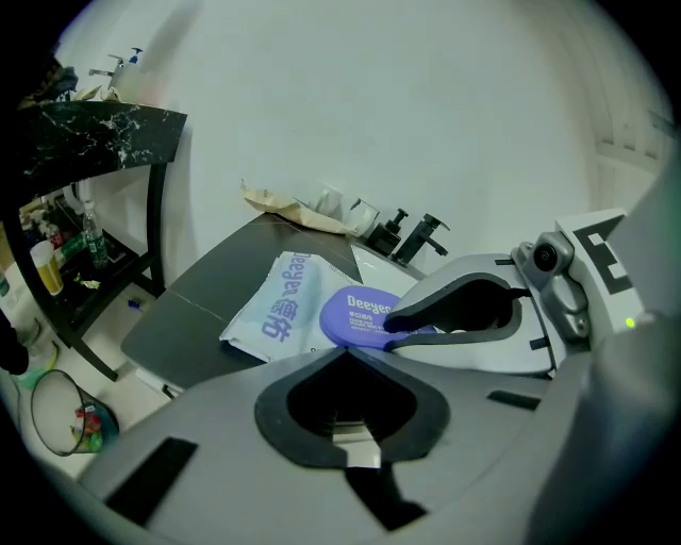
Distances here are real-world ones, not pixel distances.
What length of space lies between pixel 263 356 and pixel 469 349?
4.40 inches

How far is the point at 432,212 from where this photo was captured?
479 millimetres

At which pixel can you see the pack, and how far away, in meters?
(280,310), 0.091 meters

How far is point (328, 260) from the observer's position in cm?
23.4

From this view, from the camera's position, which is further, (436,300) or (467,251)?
(467,251)

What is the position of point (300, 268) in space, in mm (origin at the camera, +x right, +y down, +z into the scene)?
(-34, -1, 129)

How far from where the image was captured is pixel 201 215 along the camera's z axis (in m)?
0.410

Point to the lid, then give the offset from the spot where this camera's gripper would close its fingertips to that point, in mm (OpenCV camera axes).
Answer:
[356,314], offset (3, -19, 11)

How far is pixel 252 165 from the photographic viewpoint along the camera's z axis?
0.361 meters

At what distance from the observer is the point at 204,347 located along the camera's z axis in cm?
6.6

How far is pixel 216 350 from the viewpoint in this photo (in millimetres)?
69

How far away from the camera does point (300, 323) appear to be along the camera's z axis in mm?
92

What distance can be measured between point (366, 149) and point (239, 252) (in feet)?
1.382

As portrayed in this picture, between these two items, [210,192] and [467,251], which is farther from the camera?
[467,251]

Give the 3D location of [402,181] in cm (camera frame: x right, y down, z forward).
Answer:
(17.8, -26.2, 42.4)

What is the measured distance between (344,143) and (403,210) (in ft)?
0.866

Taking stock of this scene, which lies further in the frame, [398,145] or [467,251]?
[467,251]

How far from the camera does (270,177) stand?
38.6 centimetres

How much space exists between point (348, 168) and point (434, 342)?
45.1cm
